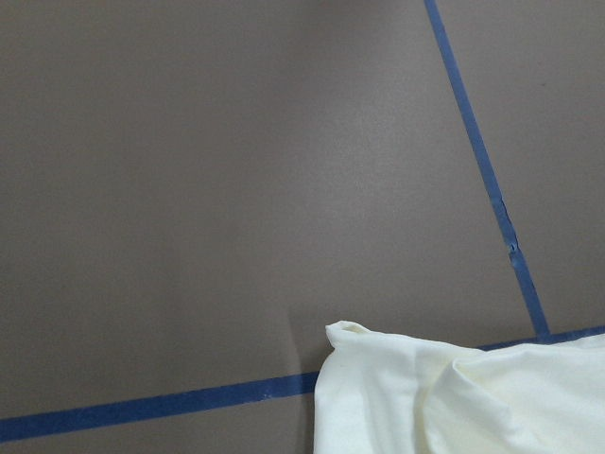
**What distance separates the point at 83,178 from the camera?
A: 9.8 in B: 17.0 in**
A

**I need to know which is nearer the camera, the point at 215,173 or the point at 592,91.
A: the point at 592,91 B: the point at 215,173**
B

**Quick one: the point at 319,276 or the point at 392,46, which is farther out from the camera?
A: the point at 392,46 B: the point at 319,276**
A

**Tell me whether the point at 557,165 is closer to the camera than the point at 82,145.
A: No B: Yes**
A

